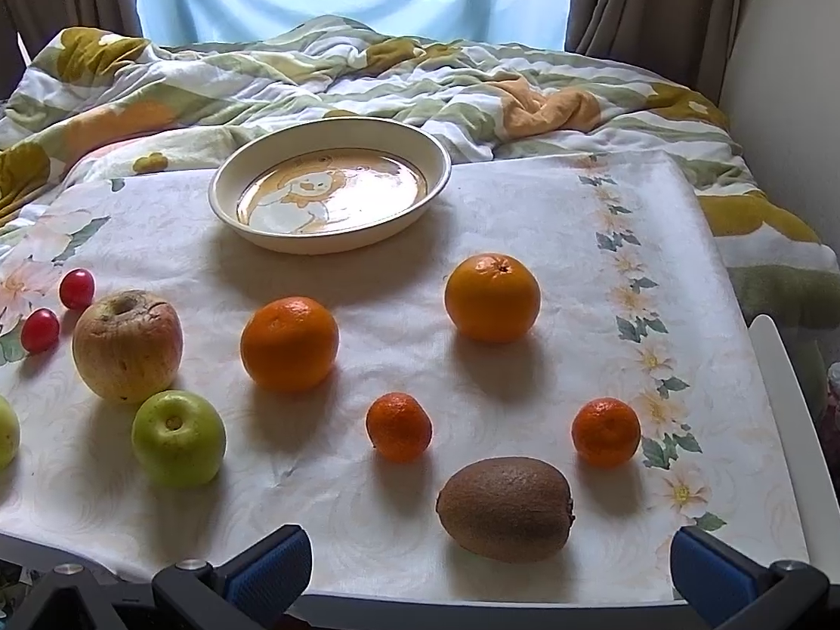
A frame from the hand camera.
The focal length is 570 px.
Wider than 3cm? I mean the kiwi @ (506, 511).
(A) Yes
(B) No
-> (A) Yes
